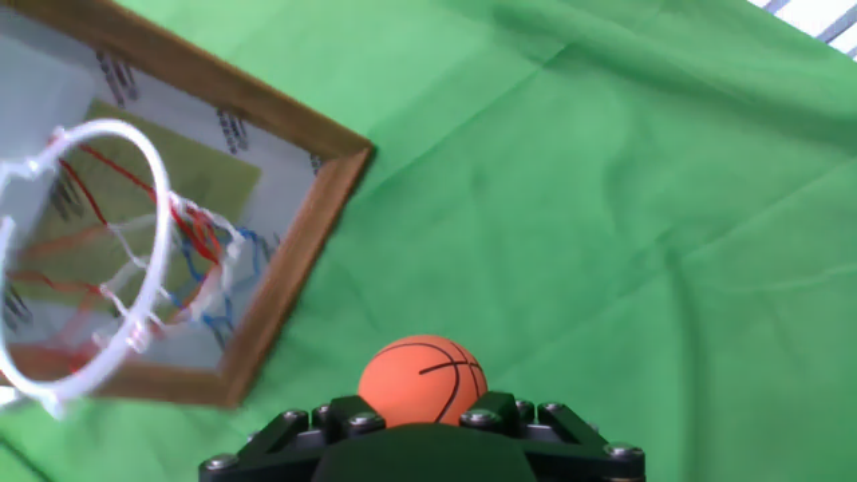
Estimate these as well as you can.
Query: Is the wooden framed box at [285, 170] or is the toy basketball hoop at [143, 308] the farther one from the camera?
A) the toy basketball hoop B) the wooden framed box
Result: B)
